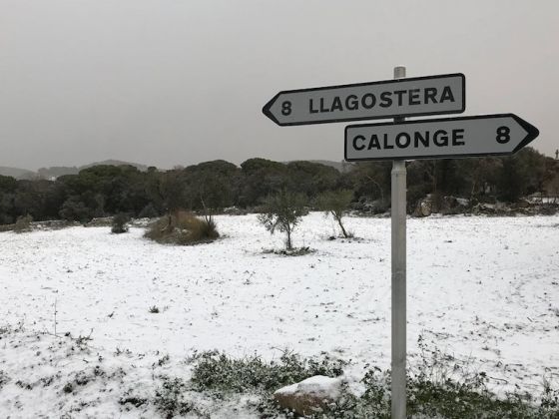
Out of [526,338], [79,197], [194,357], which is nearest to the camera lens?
[194,357]

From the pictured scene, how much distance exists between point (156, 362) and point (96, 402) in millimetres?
1001

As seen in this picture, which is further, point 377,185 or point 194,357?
point 377,185

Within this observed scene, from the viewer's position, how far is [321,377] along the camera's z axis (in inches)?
169

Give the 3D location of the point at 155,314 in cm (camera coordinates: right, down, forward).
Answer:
(-278, 235, 916)

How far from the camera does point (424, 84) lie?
2893 millimetres

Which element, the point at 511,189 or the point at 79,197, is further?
the point at 79,197

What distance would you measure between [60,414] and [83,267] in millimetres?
12419

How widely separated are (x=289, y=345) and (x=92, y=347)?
3032 millimetres

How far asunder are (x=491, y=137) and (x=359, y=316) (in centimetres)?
654

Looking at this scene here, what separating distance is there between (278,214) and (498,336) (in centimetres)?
1185

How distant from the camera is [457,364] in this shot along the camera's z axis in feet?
18.7

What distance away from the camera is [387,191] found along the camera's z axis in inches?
1543

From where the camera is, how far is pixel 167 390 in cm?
433

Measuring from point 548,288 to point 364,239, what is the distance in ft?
32.7

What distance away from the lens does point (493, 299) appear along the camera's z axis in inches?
394

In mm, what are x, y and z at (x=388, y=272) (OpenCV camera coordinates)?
(3330, 1937, 12853)

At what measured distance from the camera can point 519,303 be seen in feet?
31.6

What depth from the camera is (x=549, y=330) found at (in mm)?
7750

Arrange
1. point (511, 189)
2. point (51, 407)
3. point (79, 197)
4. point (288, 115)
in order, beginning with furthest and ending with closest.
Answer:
point (79, 197) > point (511, 189) > point (51, 407) > point (288, 115)

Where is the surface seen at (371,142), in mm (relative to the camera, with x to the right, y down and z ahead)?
(651, -478, 2971)

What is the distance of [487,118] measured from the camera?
9.07 feet

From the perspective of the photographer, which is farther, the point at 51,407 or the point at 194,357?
the point at 194,357
